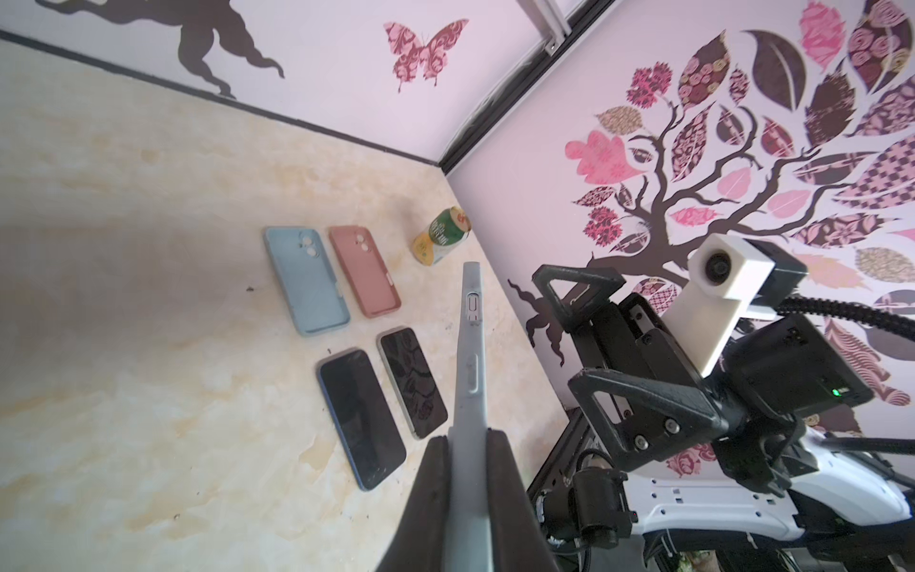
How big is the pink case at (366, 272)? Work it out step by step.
True span ≈ 15.5 cm
Edges: (345, 226), (385, 313)
Apparent span = √((385 - 345)² + (313 - 226)²) = 96 px
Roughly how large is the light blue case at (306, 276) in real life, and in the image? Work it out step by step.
True span ≈ 15.1 cm
Edges: (289, 227), (325, 331)
Apparent span = √((325 - 289)² + (331 - 227)²) = 110 px
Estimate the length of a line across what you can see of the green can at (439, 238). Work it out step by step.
True span ≈ 12.2 cm
Edges: (418, 260), (465, 213)
Apparent span = √((465 - 418)² + (260 - 213)²) = 66 px
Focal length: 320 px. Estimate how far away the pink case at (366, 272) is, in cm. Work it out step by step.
Distance from the camera = focal length · true span / apparent span = 320 · 15.5 / 96 = 51.7 cm
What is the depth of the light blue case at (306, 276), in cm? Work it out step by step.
Distance from the camera = focal length · true span / apparent span = 320 · 15.1 / 110 = 43.9 cm
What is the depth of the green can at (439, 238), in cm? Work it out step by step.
Distance from the camera = focal length · true span / apparent span = 320 · 12.2 / 66 = 59.2 cm
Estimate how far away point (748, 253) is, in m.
0.185
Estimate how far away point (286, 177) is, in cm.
50.1
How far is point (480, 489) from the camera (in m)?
0.078
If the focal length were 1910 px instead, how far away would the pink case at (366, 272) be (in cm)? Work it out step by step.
Distance from the camera = focal length · true span / apparent span = 1910 · 15.5 / 96 = 308.4 cm
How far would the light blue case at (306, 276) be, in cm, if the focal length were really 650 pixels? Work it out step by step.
Distance from the camera = focal length · true span / apparent span = 650 · 15.1 / 110 = 89.2 cm
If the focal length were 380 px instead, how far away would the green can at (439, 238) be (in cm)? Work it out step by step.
Distance from the camera = focal length · true span / apparent span = 380 · 12.2 / 66 = 70.2 cm
